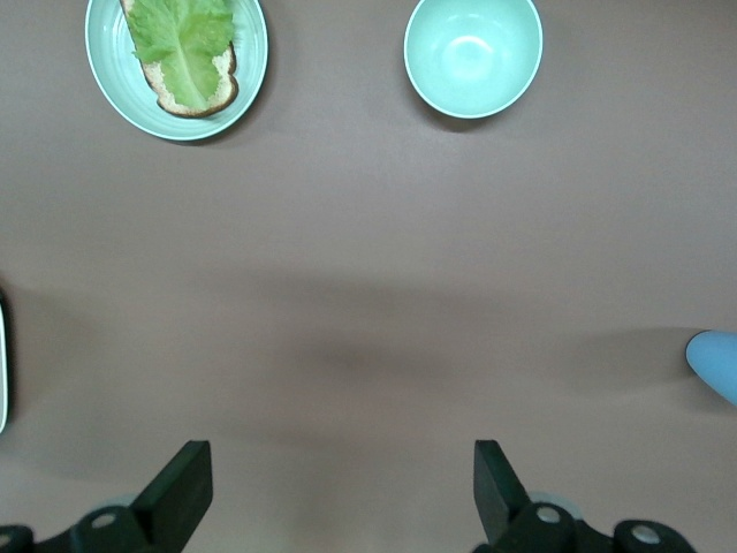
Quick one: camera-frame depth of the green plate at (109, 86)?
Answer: 48.9 centimetres.
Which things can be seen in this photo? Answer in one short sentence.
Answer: There is a plate with bread and lettuce, an empty bowl, a rounded blue object, a dark-edged object at the left, and two black gripper fingers on a greyish surface.
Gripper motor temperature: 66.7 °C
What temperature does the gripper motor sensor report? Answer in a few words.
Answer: 66.7 °C
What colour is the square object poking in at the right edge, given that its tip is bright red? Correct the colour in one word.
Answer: Blue
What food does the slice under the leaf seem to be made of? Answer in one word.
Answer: Bread
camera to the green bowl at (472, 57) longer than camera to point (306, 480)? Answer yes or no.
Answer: No.
